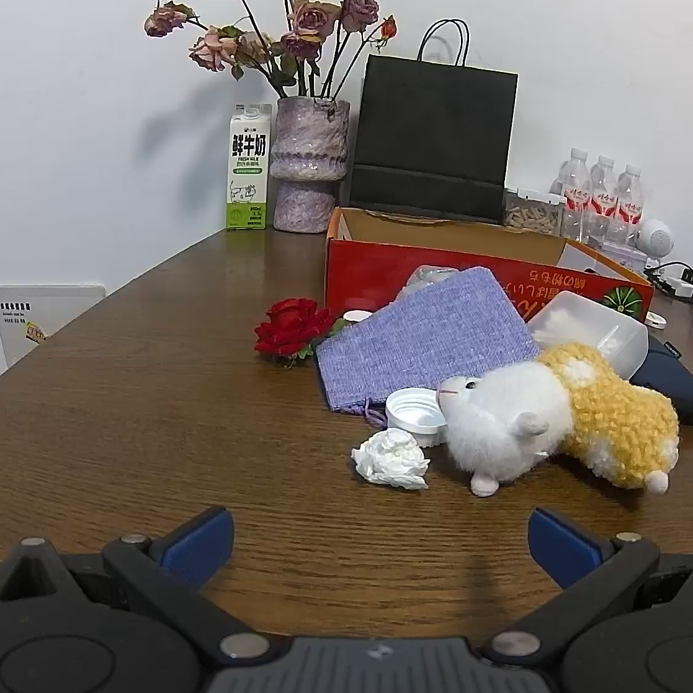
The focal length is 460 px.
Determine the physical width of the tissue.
Maybe 36 millimeters.
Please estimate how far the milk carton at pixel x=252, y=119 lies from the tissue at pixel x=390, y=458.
Best guess: 714 millimeters.
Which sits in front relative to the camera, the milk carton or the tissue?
The tissue is in front.
